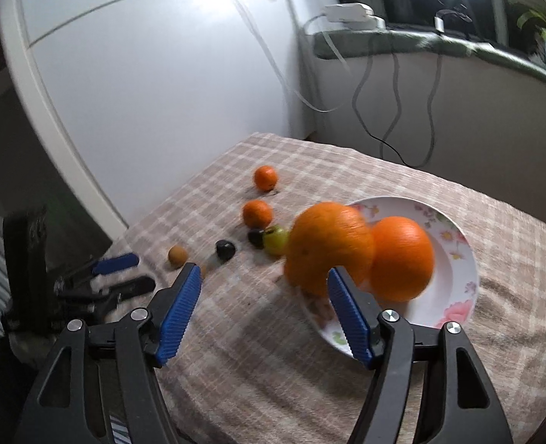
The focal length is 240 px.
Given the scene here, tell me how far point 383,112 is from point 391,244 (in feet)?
1.600

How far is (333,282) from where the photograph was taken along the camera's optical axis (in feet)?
0.359

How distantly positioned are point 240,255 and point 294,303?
3.70 inches

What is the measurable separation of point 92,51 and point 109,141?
16.8 cm

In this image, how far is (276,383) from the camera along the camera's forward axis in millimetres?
167

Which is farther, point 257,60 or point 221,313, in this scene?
point 257,60

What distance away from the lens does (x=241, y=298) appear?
237 mm

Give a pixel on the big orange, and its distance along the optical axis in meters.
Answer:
[329,245], 0.153 meters

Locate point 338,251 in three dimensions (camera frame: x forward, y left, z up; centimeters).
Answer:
(15.0, -4.3, -2.0)

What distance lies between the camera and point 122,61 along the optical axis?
26.6 centimetres

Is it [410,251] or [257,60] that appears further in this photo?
[257,60]

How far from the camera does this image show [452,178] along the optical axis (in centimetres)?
49.5

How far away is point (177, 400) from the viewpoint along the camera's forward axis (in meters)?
0.166

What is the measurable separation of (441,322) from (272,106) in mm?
583

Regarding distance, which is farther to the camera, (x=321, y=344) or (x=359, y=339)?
(x=321, y=344)

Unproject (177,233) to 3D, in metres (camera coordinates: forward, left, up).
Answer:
(0.333, 0.143, -0.018)

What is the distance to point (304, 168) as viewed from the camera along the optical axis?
374 millimetres

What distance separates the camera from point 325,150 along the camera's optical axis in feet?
1.303
